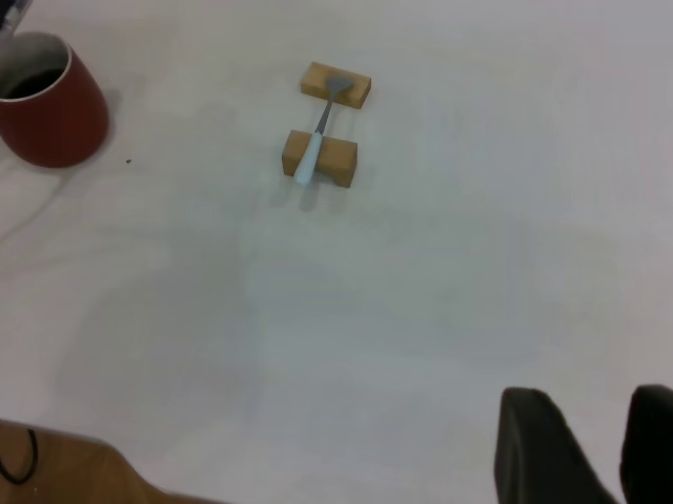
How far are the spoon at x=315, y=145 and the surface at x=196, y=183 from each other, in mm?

I'd say 113 mm.

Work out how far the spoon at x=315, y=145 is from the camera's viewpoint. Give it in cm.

About 55.0 cm.

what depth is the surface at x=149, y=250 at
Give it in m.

0.534 m or so.

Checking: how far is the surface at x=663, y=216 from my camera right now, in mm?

The camera is 549 mm from the surface at x=663, y=216.

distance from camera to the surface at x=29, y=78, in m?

It's roughly 0.562 m from the lens.

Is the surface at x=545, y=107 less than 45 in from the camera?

yep

